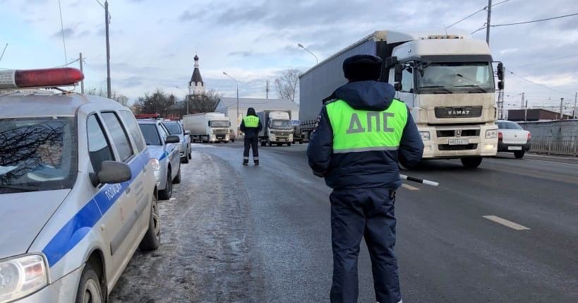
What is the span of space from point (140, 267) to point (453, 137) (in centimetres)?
924

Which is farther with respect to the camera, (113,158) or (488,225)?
(488,225)

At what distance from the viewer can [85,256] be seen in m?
2.52

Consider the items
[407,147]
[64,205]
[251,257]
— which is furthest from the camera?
[251,257]

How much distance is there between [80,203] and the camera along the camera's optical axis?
2.67 meters

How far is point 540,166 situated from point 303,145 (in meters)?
22.0

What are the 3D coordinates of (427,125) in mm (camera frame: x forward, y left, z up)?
(11359, -3619, 683)

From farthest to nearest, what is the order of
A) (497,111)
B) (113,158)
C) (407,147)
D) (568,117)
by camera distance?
(568,117) → (497,111) → (113,158) → (407,147)

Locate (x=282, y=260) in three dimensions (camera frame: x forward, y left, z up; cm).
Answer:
(462, 7, -116)

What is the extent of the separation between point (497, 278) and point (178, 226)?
399 centimetres

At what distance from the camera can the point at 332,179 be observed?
2992mm

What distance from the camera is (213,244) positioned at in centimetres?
516

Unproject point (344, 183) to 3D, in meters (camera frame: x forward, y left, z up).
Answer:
(2.91, -0.37, -0.21)

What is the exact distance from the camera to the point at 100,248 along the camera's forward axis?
2785mm

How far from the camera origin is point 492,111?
11391 millimetres

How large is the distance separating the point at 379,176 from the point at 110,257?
1.94 metres

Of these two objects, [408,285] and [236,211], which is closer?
[408,285]

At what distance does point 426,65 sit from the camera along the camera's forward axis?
11.2 meters

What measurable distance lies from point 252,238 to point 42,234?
3349 mm

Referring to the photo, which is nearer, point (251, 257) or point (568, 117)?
point (251, 257)

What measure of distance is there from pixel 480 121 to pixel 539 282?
817 cm

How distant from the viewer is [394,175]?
2967 millimetres

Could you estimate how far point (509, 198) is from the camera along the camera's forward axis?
802 centimetres
